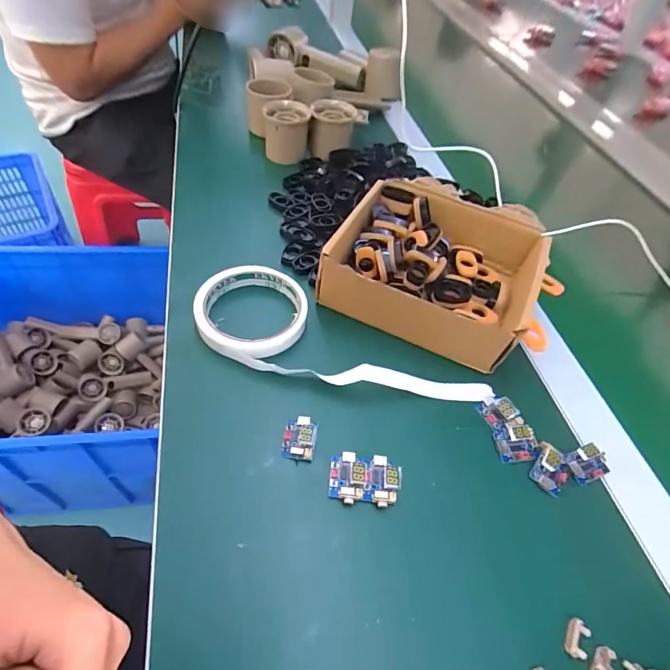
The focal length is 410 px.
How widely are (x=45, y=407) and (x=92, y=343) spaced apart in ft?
0.607

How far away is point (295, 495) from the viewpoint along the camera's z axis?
26.1cm

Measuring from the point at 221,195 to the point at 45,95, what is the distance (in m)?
0.514

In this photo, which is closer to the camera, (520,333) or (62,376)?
(520,333)

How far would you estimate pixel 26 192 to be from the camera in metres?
1.099

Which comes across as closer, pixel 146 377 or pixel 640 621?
pixel 640 621

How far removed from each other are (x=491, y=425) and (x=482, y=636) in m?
0.135

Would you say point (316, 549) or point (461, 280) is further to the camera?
point (461, 280)

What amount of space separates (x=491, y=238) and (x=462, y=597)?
1.021 ft

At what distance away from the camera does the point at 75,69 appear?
712 mm

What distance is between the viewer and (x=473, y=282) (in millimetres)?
390

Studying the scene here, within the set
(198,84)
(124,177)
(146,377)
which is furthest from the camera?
(146,377)

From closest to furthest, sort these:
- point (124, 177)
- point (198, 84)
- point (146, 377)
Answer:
1. point (198, 84)
2. point (124, 177)
3. point (146, 377)

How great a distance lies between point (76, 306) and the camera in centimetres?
98.0

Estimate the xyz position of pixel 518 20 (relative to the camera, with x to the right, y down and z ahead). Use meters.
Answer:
(0.536, -0.914, 1.270)

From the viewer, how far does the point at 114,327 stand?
95.8 cm

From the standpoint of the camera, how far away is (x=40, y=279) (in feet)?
3.010

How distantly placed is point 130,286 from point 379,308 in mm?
818

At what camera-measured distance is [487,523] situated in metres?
0.266

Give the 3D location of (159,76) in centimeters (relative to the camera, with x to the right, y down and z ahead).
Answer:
(-34.0, -49.5, 80.9)

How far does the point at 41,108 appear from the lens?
0.786 meters

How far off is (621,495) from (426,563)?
0.498 ft

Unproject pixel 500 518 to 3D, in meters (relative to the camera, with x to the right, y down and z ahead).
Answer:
(0.108, 0.122, 0.269)
